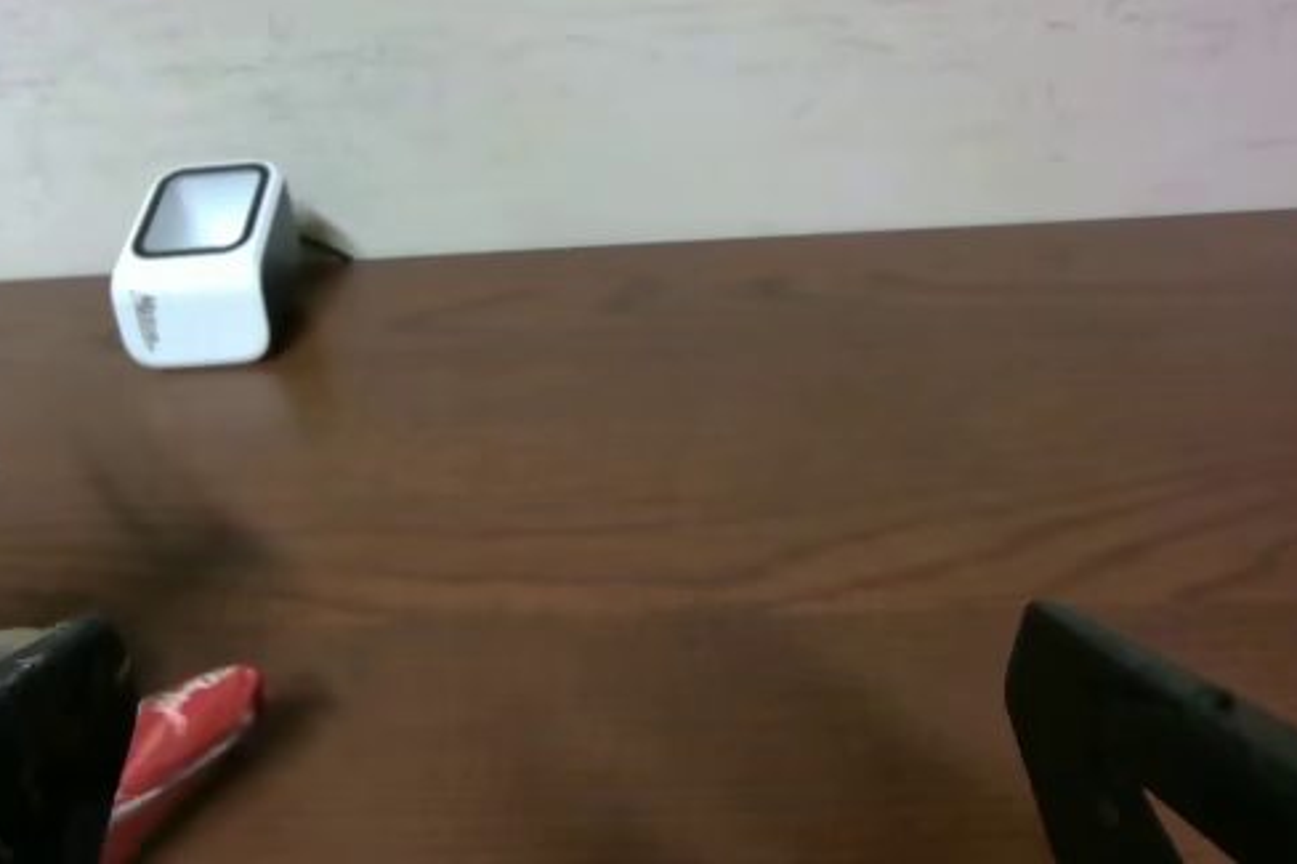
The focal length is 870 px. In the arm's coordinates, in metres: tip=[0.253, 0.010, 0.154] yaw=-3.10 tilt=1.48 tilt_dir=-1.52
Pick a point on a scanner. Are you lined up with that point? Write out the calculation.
Scanner: pixel (200, 259)
Going straight down, the gripper lands: below the image
Offset right in the image ~ -0.203 m
Offset up in the image ~ 0.370 m
Image right, in the arm's axes = (cos(yaw), sin(yaw)) = (cos(-3.10), sin(-3.10)) = (-0.999, -0.042)
Image up, in the arm's axes = (-sin(yaw), cos(yaw)) = (0.042, -0.999)
Move = offset right * image right + offset up * image up = -0.203 * (-0.999, -0.042) + 0.370 * (0.042, -0.999) = (0.218, -0.361) m
Target = tip + move = (0.253, 0.010) + (0.218, -0.361) = (0.471, -0.351) m
Length of the move = sqrt(0.218**2 + (-0.361)**2) = 0.422 m
Lined up (within 0.02 m)? 0.422 >= 0.02, so no
